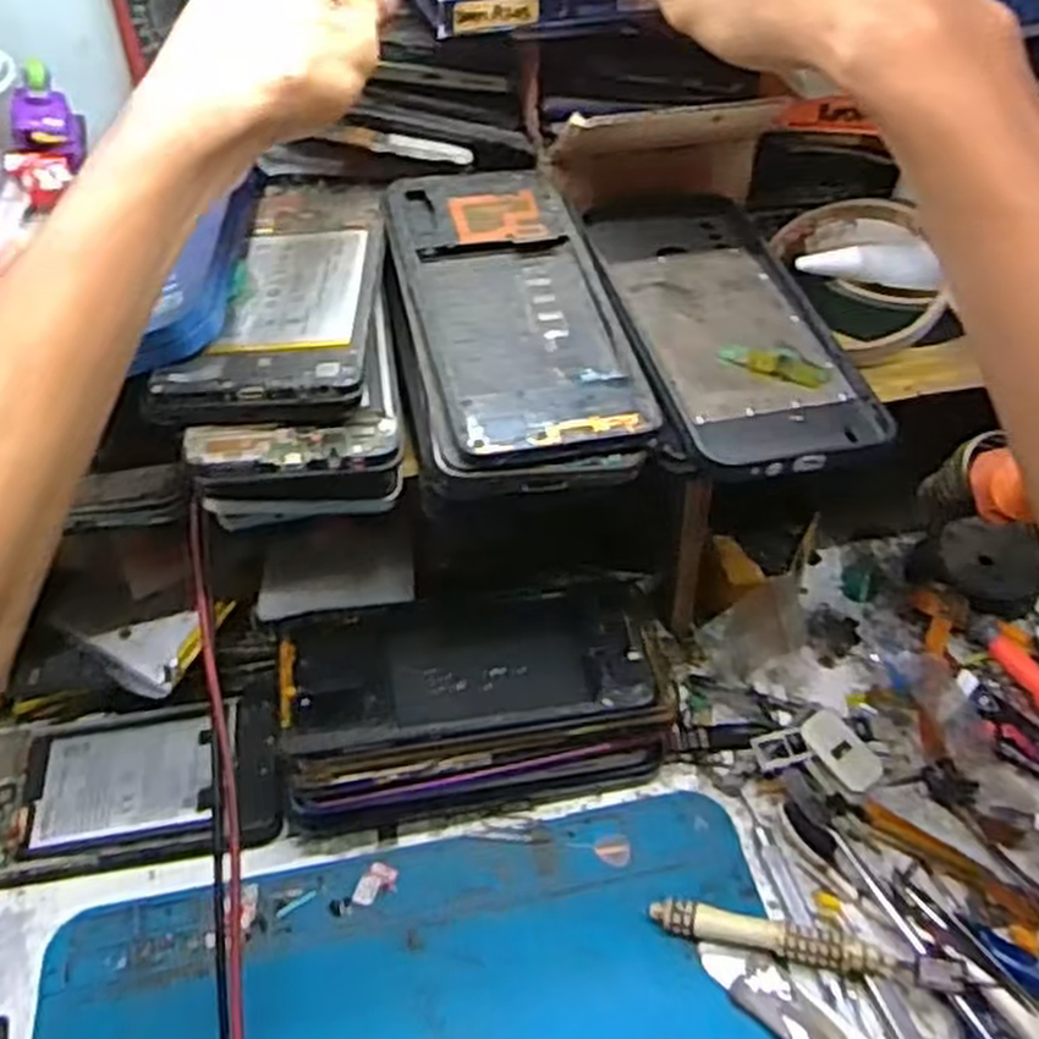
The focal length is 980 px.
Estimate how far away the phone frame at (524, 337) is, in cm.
37.7
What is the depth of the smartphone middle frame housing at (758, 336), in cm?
40.4
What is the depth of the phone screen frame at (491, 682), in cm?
41.8
